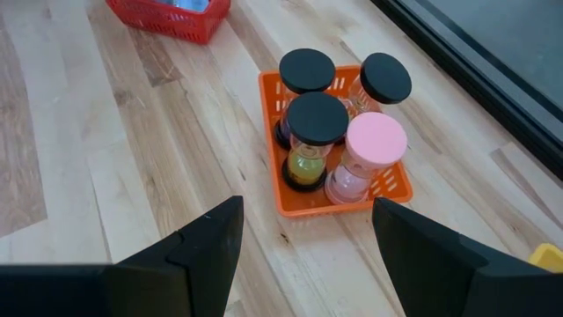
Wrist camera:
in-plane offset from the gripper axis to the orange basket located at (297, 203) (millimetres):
right: 5, then down: 84
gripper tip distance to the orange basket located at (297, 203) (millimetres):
176
